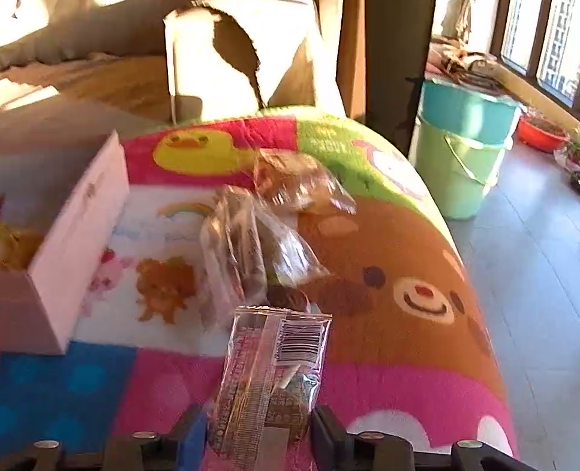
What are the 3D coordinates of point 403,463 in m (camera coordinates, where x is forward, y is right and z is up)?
(0.076, 0.023, -0.043)

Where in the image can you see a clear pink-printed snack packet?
(272, 384)

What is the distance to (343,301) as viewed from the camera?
0.306 meters

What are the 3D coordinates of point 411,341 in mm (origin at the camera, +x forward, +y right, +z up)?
(281, 81, -68)

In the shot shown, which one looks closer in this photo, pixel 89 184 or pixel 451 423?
pixel 451 423

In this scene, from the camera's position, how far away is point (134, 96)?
0.887 m

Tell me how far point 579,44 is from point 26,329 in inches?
129.81

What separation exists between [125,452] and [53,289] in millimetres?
196

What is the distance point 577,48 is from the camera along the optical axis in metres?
2.373

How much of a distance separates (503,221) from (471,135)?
429 mm

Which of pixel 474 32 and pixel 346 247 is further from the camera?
pixel 474 32

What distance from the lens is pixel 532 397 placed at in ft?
3.030

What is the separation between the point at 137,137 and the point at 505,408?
0.482 meters

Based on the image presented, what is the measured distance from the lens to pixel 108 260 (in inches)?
12.95

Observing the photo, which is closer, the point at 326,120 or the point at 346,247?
the point at 346,247

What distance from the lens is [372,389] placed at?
0.248 meters

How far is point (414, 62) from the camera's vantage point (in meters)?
1.246

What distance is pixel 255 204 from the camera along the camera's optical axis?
1.177 ft
